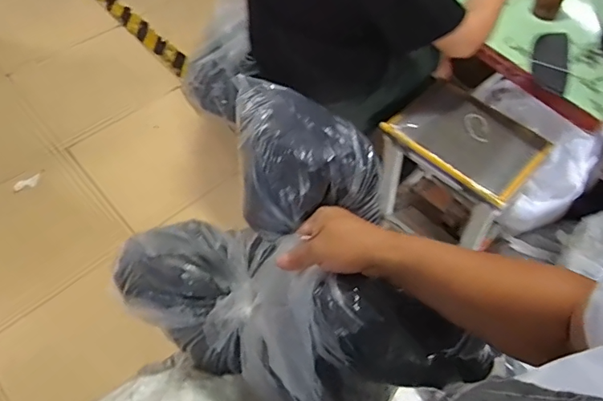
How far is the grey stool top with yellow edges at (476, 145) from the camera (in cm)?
118.6
